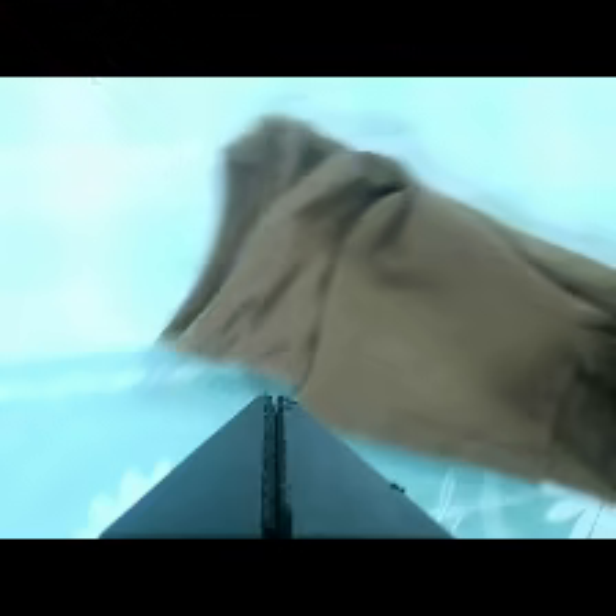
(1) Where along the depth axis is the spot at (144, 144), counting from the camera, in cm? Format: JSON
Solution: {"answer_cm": 38.4}
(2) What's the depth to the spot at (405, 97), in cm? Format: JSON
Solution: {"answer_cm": 43.5}
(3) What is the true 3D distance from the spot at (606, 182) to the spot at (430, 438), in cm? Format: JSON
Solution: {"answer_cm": 23.8}
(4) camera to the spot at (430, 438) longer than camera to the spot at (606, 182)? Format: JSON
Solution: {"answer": false}
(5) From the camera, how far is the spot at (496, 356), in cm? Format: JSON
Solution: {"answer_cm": 42.2}
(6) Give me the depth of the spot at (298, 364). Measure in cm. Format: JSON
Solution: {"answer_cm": 39.5}
